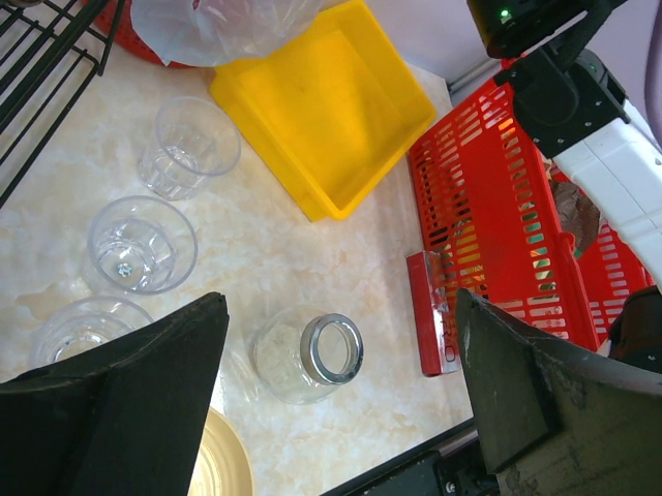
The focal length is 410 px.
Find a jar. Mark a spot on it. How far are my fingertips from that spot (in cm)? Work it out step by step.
Where the fingertips would meet: at (338, 300), depth ≈ 14.9 cm
Jar: at (308, 350), depth ≈ 37.6 cm
Forward = object depth − fingertip depth = 37.6 − 14.9 = 22.7 cm
Right of the fingertips ≈ -2.7 cm
Down from the fingertips ≈ 7.6 cm
Total distance = √(forward² + right² + down²) = √(22.7² + (-2.7)² + 7.6²) = 24.1 cm
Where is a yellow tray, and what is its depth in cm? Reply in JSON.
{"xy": [329, 109], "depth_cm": 64.9}
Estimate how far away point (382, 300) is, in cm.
60.3
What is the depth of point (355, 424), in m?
0.509
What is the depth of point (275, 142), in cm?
48.2
